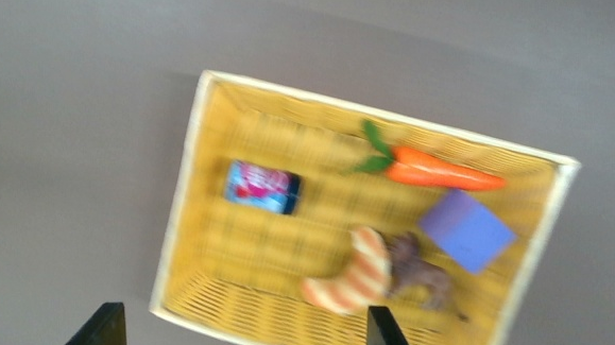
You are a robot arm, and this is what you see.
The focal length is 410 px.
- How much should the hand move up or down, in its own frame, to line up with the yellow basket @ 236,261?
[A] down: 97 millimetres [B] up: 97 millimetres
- A
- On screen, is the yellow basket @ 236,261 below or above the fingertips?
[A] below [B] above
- B
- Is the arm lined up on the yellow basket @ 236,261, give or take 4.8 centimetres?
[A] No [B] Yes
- A
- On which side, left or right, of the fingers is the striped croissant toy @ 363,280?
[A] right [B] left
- A
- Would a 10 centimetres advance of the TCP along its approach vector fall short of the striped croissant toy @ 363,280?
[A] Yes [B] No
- A
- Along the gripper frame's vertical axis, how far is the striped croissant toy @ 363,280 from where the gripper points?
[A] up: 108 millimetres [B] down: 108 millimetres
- B
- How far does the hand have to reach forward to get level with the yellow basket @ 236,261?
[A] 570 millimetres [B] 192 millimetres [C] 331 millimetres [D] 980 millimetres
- C
